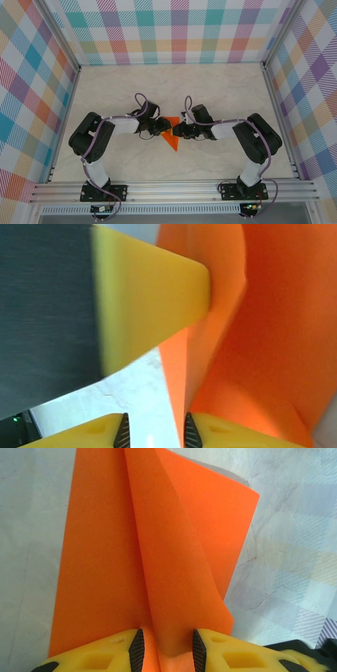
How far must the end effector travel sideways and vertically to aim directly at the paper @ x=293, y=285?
Right 40mm, then up 42mm.

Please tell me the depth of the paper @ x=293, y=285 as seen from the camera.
87mm.

